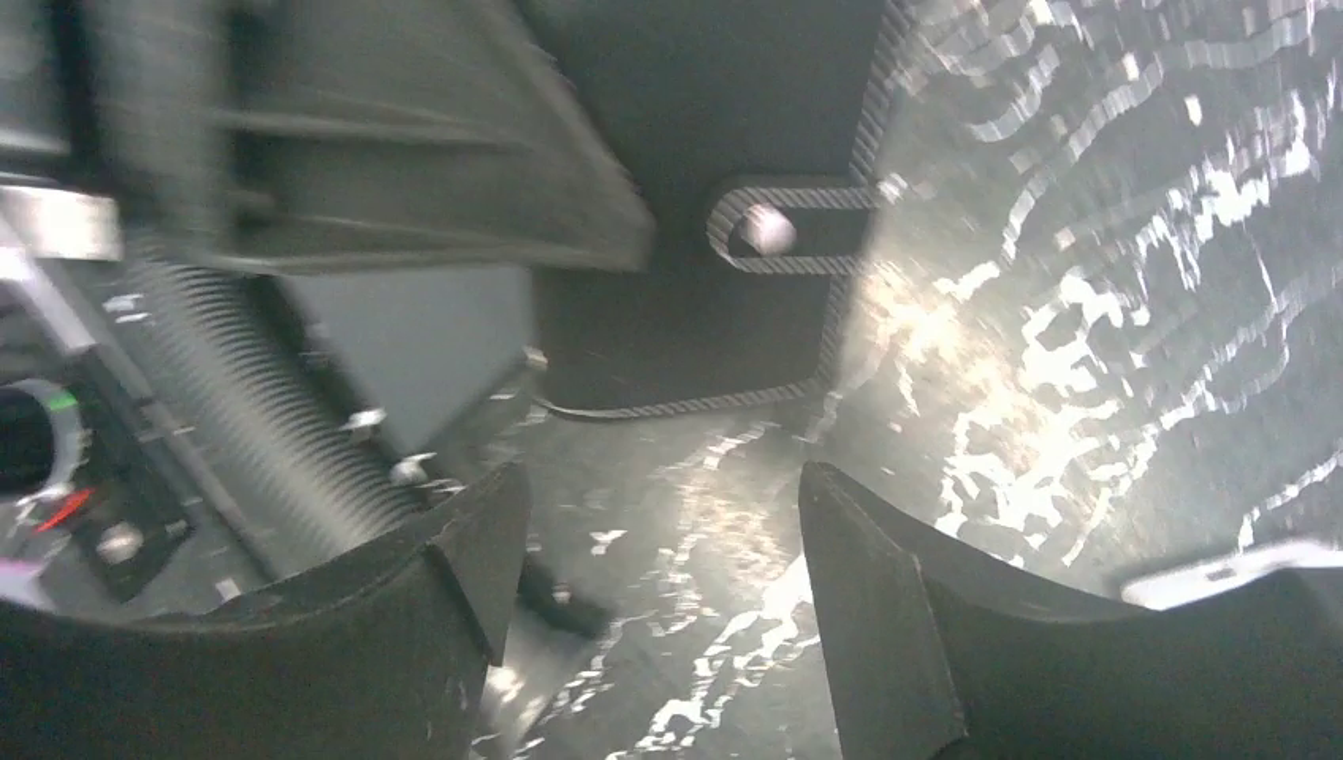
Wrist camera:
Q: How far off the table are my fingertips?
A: The drop is 14.6 cm.
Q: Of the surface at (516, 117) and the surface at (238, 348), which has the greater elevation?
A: It's the surface at (516, 117).
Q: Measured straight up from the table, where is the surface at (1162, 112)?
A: Its height is 0.0 cm.
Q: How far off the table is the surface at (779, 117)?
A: It's 15.3 cm up.
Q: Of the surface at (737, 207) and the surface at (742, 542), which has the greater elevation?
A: The surface at (737, 207) is higher.
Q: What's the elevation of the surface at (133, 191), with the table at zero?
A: Its height is 21.9 cm.
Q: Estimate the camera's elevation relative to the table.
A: The camera is at 29.0 cm.
